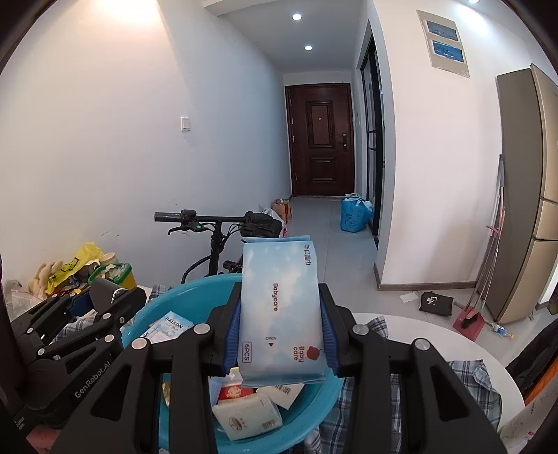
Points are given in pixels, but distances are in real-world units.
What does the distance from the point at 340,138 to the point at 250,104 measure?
2.070m

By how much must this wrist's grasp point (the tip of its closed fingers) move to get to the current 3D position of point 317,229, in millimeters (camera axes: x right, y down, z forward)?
(492, -80, 2543)

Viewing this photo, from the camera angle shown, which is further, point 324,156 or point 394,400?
point 324,156

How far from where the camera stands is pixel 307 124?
3.547 m

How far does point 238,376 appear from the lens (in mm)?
261

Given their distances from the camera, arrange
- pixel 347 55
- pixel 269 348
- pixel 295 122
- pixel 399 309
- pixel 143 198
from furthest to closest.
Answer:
pixel 295 122 > pixel 347 55 > pixel 399 309 > pixel 143 198 > pixel 269 348

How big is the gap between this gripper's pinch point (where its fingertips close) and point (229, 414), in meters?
0.206

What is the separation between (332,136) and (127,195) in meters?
3.564

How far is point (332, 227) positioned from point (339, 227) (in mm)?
91

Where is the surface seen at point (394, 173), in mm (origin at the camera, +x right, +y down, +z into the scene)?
(731, -378, 1177)

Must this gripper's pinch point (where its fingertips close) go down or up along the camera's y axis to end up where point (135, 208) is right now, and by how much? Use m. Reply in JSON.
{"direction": "up", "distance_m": 0.156}

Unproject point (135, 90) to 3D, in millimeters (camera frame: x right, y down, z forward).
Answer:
(-694, -696, 694)

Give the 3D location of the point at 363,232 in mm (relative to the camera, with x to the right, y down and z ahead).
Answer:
(1044, -9, 2477)

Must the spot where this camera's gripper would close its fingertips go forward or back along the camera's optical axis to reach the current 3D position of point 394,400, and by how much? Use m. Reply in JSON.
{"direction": "forward", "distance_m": 0.082}

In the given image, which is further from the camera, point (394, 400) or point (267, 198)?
point (267, 198)

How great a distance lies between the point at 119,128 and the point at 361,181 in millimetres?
3190

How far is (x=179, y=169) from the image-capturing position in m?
1.146

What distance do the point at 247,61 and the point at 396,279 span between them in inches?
102.08

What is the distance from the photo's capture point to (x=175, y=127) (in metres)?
1.045

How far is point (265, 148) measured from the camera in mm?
2564

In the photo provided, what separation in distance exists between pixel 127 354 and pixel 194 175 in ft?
4.596

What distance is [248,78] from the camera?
6.180ft

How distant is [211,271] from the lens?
0.849m

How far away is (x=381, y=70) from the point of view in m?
1.038

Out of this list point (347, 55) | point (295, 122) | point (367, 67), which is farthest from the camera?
point (295, 122)

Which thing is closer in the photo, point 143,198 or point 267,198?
point 143,198

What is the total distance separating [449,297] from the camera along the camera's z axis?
1.188 meters
